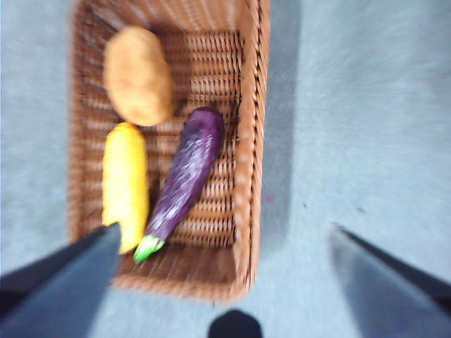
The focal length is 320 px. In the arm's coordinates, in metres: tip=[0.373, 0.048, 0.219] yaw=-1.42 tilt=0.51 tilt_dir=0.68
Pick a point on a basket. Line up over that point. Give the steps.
Basket: at (247, 176)
Where the gripper would land: (281, 205)
Offset right in the image ≈ -0.022 m
Offset up in the image ≈ 0.029 m
Image right, in the arm's axes = (cos(yaw), sin(yaw)) = (cos(-1.42), sin(-1.42)) = (0.150, -0.989)
Image up, in the arm's axes = (-sin(yaw), cos(yaw)) = (0.989, 0.150)
Move = offset right × image right + offset up × image up = -0.022 × (0.150, -0.989) + 0.029 × (0.989, 0.150) = (0.025, 0.026) m
Goal = tip + move = (0.373, 0.048) + (0.025, 0.026) = (0.398, 0.074) m
Distance to move = √(0.025² + 0.026²) = 0.036 m
Lined up to begin with (within 0.02 m)? 0.036 ≥ 0.02, so no
